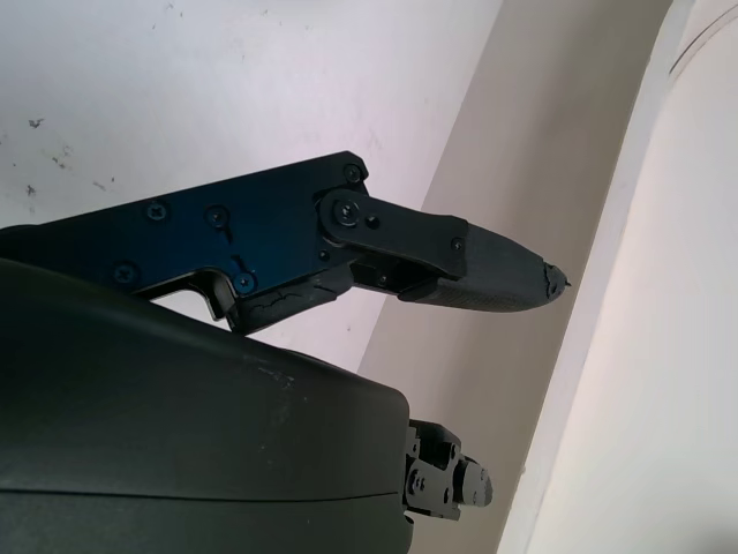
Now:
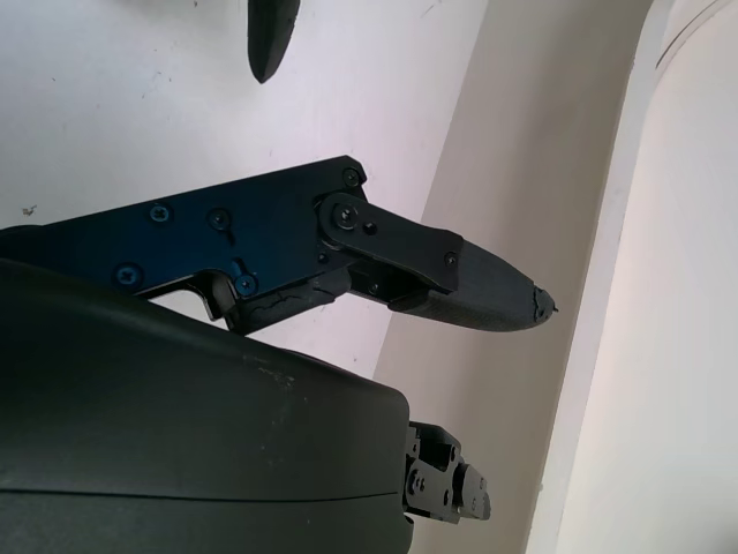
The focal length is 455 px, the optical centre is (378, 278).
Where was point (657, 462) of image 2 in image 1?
[641, 459]
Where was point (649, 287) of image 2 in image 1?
[647, 287]
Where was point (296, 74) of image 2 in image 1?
[311, 35]
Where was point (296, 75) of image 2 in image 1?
[310, 37]
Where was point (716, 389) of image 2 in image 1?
[705, 392]
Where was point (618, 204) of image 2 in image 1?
[622, 200]
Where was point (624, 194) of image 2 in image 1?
[628, 190]
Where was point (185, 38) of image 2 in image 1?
out of view
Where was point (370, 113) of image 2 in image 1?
[381, 86]
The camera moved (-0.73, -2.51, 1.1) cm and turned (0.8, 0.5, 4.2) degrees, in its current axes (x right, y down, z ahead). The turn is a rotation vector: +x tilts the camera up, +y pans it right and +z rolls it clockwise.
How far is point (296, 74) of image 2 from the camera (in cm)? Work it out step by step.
Same point in image 1: (311, 35)
Lens distortion: small
Corrected for the turn = (311, 35) rotated by (-0.8, -0.5, -4.2) degrees = (290, 48)
Shift in y = 48 - 74 = -26 px
Pixels from centre = 48 - 278 = -230 px
Depth = (focal length * move down - pixels from centre * move ahead) / shift = (455 * (-2.51) - (-230) * 1.1) / (-26) = (-1142.05 - (-253)) / (-26) = -889.05 / (-26) = 34.2 cm
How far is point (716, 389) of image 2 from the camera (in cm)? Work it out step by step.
Same point in image 1: (705, 392)
Lens distortion: small
Corrected for the turn = (705, 392) rotated by (-0.8, -0.5, -4.2) degrees = (708, 374)
Shift in y = 374 - 389 = -15 px
Pixels from centre = 374 - 278 = 96 px
Depth = (focal length * move down - pixels from centre * move ahead) / shift = (455 * (-2.51) - 96 * 1.1) / (-15) = (-1142.05 - 105.6) / (-15) = -1247.65 / (-15) = 83.2 cm
